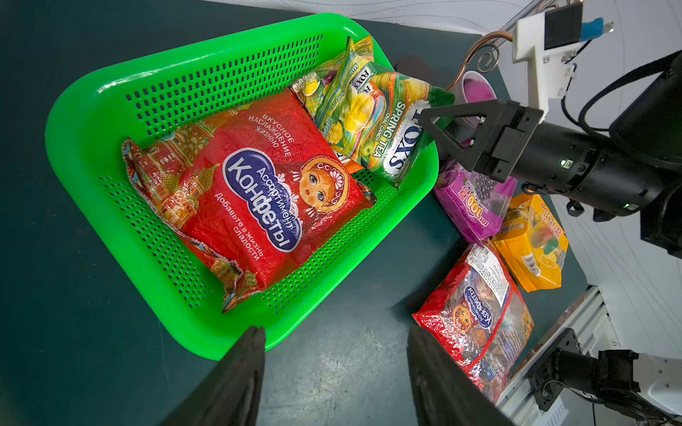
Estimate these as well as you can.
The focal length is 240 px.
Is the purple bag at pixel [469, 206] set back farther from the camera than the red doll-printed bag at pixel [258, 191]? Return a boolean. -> True
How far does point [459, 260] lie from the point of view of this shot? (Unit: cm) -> Approximately 43.9 centimeters
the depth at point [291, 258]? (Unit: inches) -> Approximately 10.4 inches
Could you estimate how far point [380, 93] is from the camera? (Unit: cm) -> Approximately 29.0 centimeters
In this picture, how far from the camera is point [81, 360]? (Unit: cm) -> Approximately 22.5 centimeters
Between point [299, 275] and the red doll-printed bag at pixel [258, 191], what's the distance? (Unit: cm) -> Approximately 9.7 centimeters
